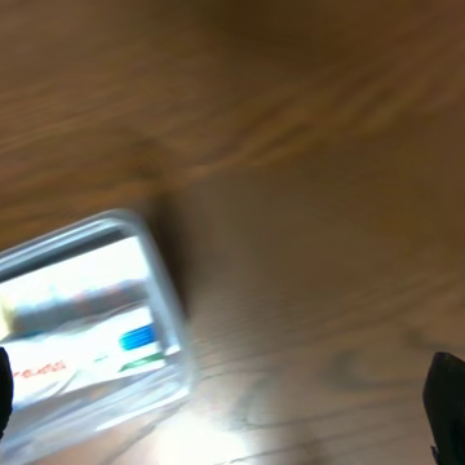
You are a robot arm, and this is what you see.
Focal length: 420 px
Question: find the forward offset of the container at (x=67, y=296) from the fingertips along the gripper's pointing direction
[inches] A rough figure will do. Write numbers in words.
Answer: eight inches

Question: Would the gripper have to move left or right to meet the container?
Answer: left

